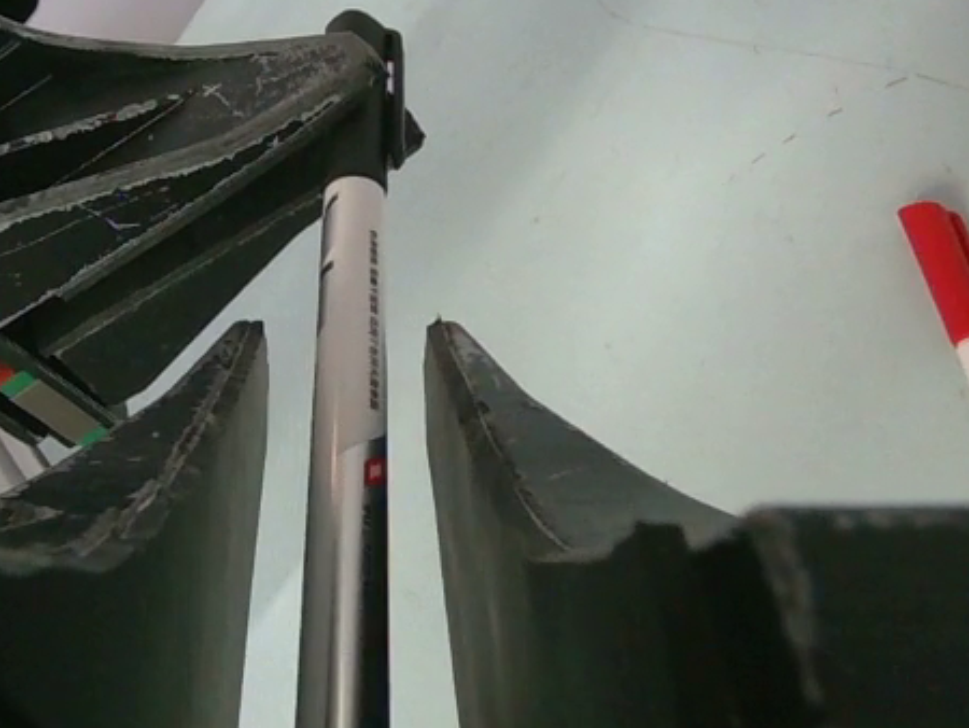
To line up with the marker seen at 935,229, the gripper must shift right.
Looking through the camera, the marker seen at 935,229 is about 25.5cm away.
